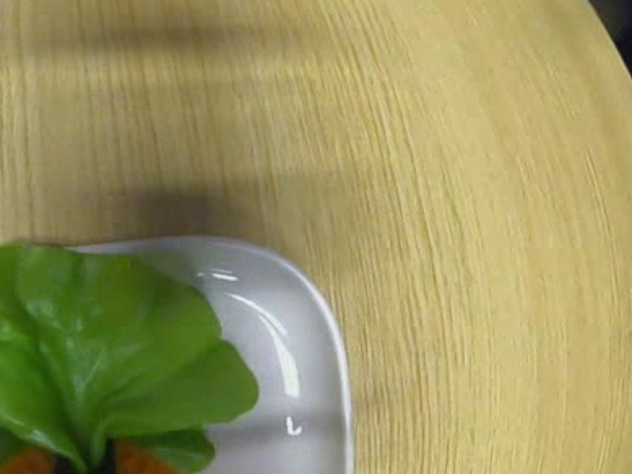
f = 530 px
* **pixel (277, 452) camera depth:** 16 cm
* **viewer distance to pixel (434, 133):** 23 cm
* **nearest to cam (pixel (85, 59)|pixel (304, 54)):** pixel (85, 59)
